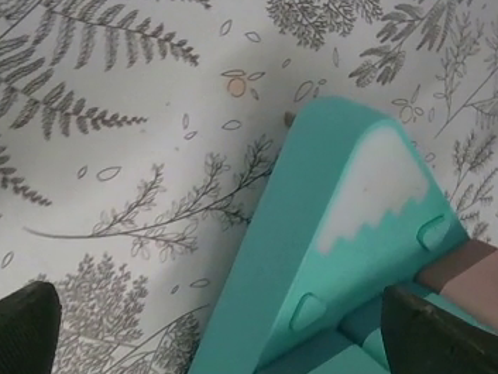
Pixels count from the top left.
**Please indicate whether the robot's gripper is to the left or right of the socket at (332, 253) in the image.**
Left

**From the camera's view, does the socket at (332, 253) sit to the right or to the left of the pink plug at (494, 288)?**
Left

